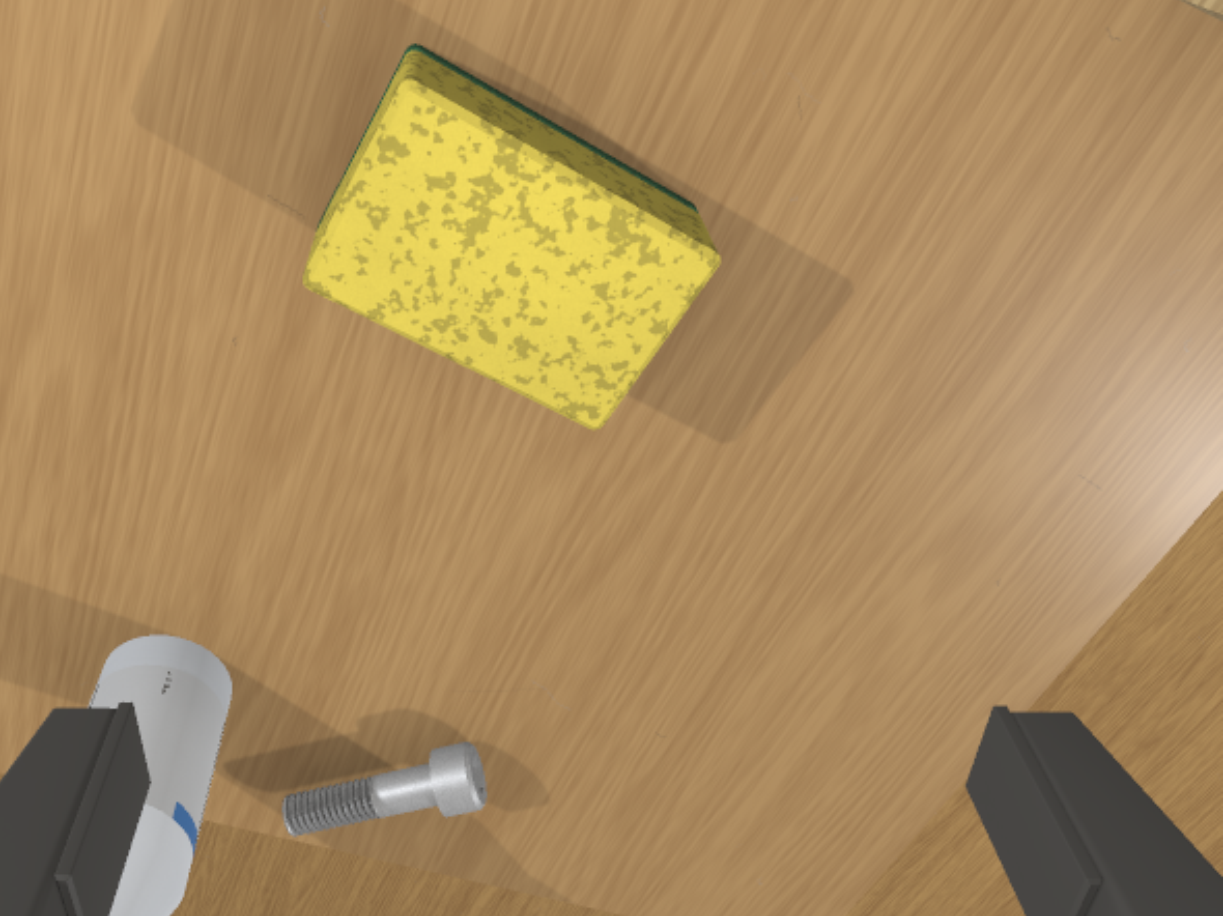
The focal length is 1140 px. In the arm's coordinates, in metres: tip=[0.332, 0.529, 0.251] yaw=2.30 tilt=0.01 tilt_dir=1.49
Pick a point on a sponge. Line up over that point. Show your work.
Sponge: at (508, 243)
Where the gripper would land: (511, 221)
Gap right in the picture ≈ -0.001 m
Gap up in the picture ≈ -0.006 m
Picture right, in the arm's axes = (cos(yaw), sin(yaw)) = (cos(2.30), sin(2.30)) = (-0.666, 0.746)
Picture up, in the arm's axes = (-sin(yaw), cos(yaw)) = (-0.746, -0.666)
Move = gap right × picture right + gap up × picture up = -0.001 × (-0.666, 0.746) + (-0.006) × (-0.746, -0.666) = (0.005, 0.003) m
New position = tip + move = (0.332, 0.529) + (0.005, 0.003) = (0.337, 0.532) m
Distance to move = √(0.005² + 0.003²) = 0.006 m
Lined up before the move (within 0.02 m)? 0.006 < 0.02, so yes
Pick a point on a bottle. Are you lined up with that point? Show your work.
Bottle: at (181, 771)
Where the gripper would land: (511, 221)
Gap right in the picture ≈ -0.100 m
Gap up in the picture ≈ -0.170 m
Picture right, in the arm's axes = (cos(yaw), sin(yaw)) = (cos(2.30), sin(2.30)) = (-0.666, 0.746)
Picture up, in the arm's axes = (-sin(yaw), cos(yaw)) = (-0.746, -0.666)
Move = gap right × picture right + gap up × picture up = -0.100 × (-0.666, 0.746) + (-0.170) × (-0.746, -0.666) = (0.193, 0.039) m
New position = tip + move = (0.332, 0.529) + (0.193, 0.039) = (0.525, 0.568) m
Distance to move = √(0.193² + 0.039²) = 0.197 m
Lined up (within 0.02 m)? 0.197 ≥ 0.02, so no
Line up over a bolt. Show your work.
Bolt: at (392, 792)
Where the gripper would land: (511, 221)
Gap right in the picture ≈ -0.037 m
Gap up in the picture ≈ -0.222 m
Picture right, in the arm's axes = (cos(yaw), sin(yaw)) = (cos(2.30), sin(2.30)) = (-0.666, 0.746)
Picture up, in the arm's axes = (-sin(yaw), cos(yaw)) = (-0.746, -0.666)
Move = gap right × picture right + gap up × picture up = -0.037 × (-0.666, 0.746) + (-0.222) × (-0.746, -0.666) = (0.190, 0.120) m
New position = tip + move = (0.332, 0.529) + (0.190, 0.120) = (0.522, 0.649) m
Distance to move = √(0.190² + 0.120²) = 0.225 m
Lined up before the move (within 0.02 m)? 0.225 ≥ 0.02, so no
